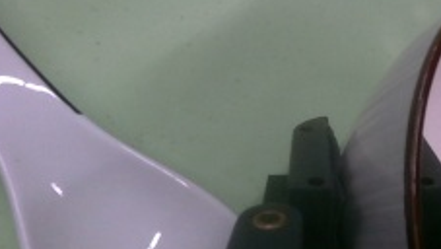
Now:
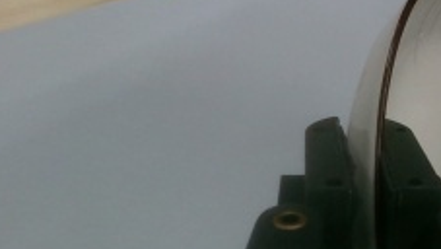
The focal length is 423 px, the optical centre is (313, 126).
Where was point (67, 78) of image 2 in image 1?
out of view
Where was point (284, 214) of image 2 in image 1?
on the gripper
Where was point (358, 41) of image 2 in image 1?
out of view
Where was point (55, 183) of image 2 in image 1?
out of view
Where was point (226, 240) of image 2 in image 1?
out of view
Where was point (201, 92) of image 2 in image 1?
out of view
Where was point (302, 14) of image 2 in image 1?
out of view
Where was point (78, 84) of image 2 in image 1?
out of view
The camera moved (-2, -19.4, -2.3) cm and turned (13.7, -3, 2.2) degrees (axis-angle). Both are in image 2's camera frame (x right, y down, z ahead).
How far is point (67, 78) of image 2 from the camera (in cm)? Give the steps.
Same point in image 1: out of view, so can't triangulate
Depth by eye ≈ 24.9 cm
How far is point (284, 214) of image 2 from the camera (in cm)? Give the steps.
Same point in image 1: it moves with the camera, so can't triangulate
Depth by eye ≈ 7.3 cm
